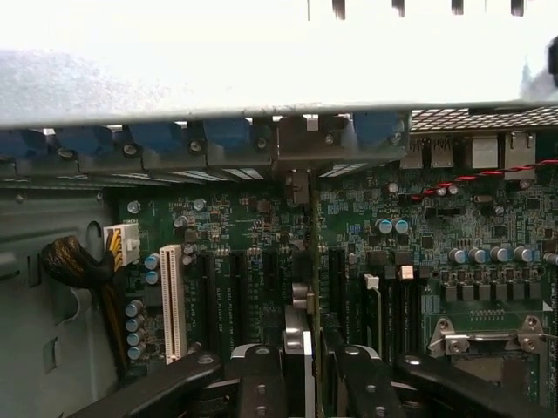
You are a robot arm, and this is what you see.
Prompt: Is pixel (256,67) or is the board at (227,235) the farther one from the camera?
Response: The board at (227,235).

Prompt: Is pixel (146,155) or is pixel (276,97) the farther one from the camera?
Response: Pixel (146,155).

Prompt: Is pixel (555,243) or is pixel (222,392) the farther one from the camera?
Response: Pixel (555,243).

Prompt: Q: distance between the board at (227,235) and pixel (540,308)? Give it in inches. Round it.
Response: ~8 inches.

Prompt: What depth does the camera see pixel (540,308) at? Give it in inches. Round it.
Response: ~9 inches.

